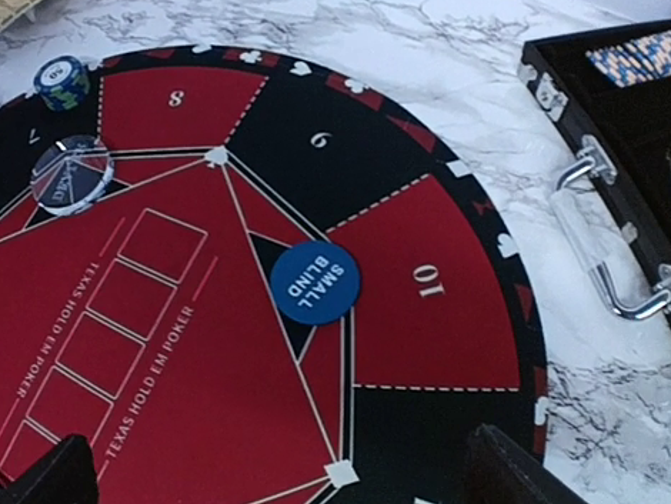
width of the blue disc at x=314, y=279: 4.9 cm
